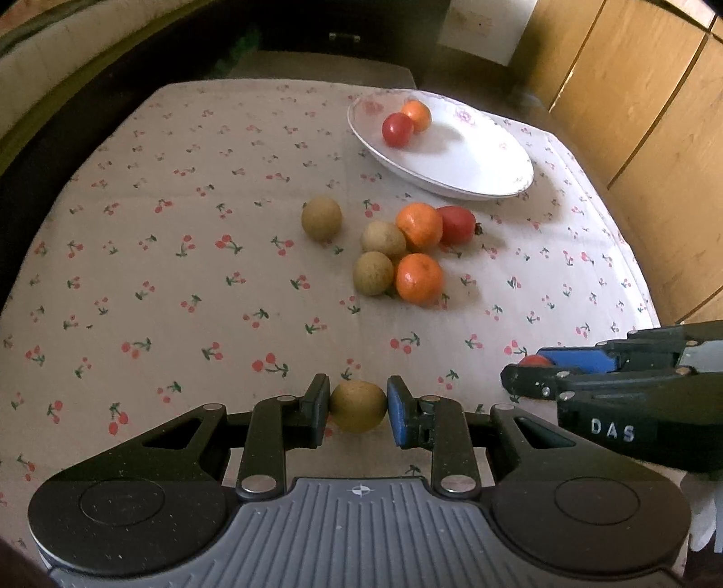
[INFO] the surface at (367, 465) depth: 163 mm.
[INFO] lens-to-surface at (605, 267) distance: 285 mm.
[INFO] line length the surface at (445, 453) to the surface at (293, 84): 429 mm.
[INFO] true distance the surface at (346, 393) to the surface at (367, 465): 50 mm.
